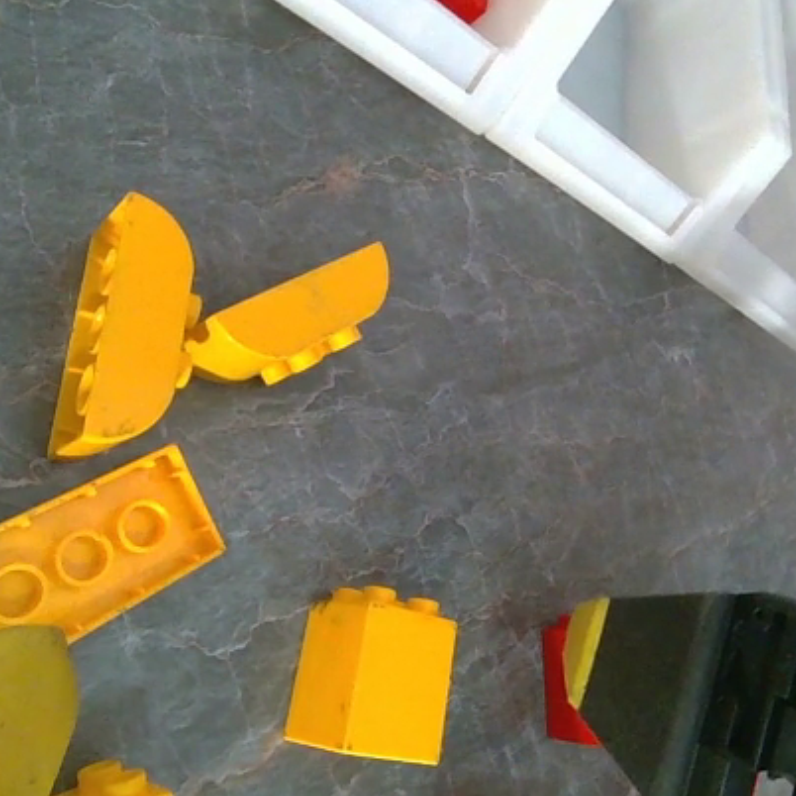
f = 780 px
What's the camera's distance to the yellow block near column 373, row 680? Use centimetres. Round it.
20 centimeters

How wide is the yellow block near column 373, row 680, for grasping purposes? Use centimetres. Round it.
4 centimeters

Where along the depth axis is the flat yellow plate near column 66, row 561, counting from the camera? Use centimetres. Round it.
18 centimeters

